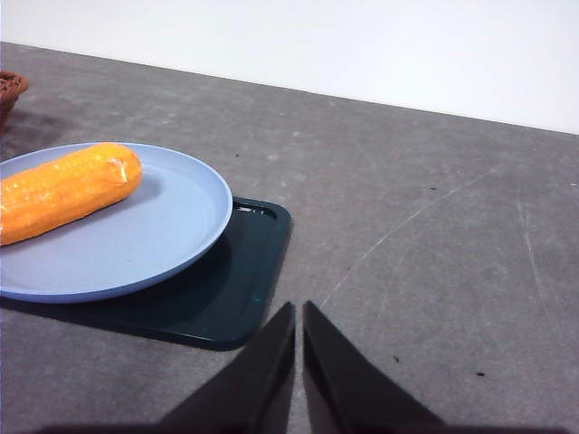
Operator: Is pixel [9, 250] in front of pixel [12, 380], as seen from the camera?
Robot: no
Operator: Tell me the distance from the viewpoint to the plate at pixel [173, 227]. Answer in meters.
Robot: about 0.332 m
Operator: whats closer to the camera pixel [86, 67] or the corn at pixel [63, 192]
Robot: the corn at pixel [63, 192]
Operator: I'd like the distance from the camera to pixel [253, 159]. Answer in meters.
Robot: about 0.472 m
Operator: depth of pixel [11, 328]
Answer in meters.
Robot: about 0.241 m
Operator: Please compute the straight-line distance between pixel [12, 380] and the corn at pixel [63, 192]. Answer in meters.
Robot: about 0.133 m
